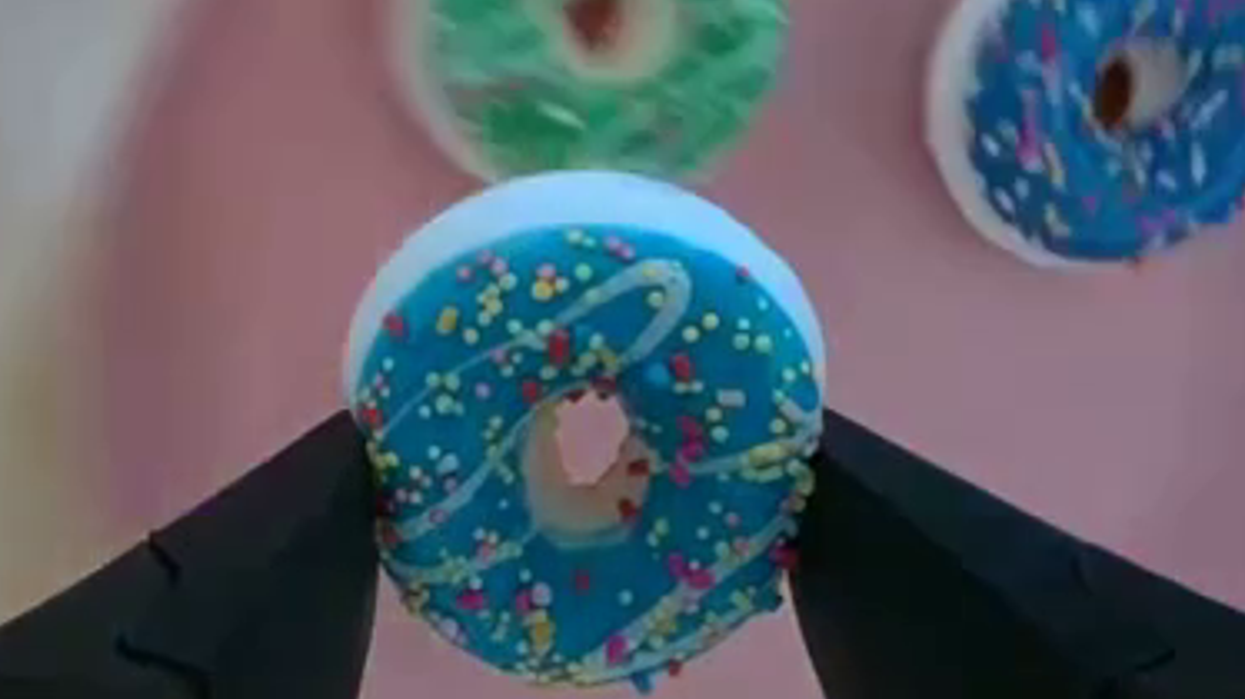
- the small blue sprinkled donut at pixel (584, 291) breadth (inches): 1.6
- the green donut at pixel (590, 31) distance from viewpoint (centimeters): 13.5
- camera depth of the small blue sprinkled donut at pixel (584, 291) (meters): 0.087
